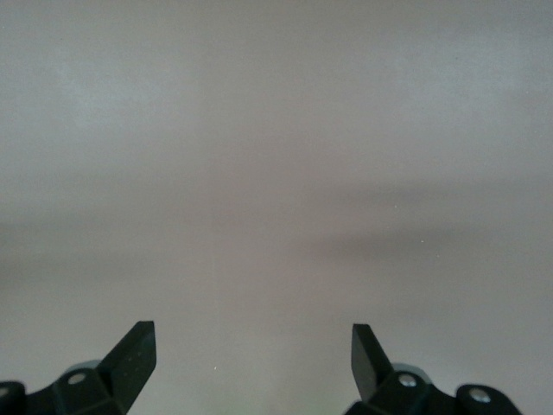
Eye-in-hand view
need distance point <232, 107> to point <373, 177>
Use millimetres. Just the number. -> 244
need distance point <281, 115> to point <60, 362>
Use millimetres. Just the number. -> 570
need distance point <15, 263> to point <527, 399>
Use millimetres. Just the number. -> 956
How far is point <60, 362> from me, looking through this camera? Use millimetres. Just the number. -> 581
please estimate depth for point <248, 44>
Use millimetres. Just the number. -> 477
Please report the distance between the lens and point <232, 107>. Use millimetres. Just the number. -> 497
Work out how far point <15, 263> is from the camera's viewpoint. Use millimetres. Just the number. -> 534
Would point <281, 115> be more than 290 mm from the camera in this shot? Reply YES or NO. -> YES.
